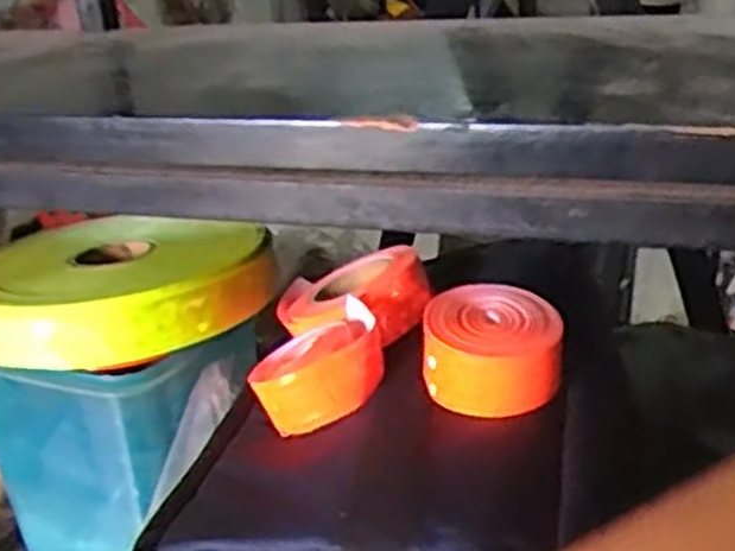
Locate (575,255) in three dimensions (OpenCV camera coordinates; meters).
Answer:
(0.104, -0.010, 0.473)

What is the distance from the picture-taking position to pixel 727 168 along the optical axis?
0.297 m

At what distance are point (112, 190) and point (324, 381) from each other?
113 millimetres

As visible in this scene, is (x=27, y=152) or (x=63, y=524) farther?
(x=63, y=524)

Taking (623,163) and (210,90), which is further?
(210,90)

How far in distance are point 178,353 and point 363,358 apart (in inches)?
3.67

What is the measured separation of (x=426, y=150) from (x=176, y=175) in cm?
9.9

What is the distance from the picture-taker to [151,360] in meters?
0.410

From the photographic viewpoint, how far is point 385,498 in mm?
320

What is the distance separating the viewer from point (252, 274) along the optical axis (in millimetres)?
447

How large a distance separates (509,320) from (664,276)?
0.369ft

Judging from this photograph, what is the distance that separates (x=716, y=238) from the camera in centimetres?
30.3

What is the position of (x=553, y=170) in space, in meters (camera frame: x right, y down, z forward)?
(0.062, -0.035, 0.313)

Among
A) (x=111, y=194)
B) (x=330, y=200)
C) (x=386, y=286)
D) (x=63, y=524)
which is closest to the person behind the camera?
(x=330, y=200)

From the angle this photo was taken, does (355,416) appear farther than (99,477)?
No

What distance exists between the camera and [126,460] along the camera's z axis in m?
0.432

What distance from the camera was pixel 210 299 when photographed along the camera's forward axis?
0.418 m

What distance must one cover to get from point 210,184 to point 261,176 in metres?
0.025

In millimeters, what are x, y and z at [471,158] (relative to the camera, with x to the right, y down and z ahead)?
(36, -40, 322)

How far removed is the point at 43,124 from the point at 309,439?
0.540ft

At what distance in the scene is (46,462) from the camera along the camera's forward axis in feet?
1.507

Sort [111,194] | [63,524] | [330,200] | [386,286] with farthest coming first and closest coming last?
[63,524] > [386,286] > [111,194] > [330,200]

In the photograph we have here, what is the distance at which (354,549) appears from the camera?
0.303m
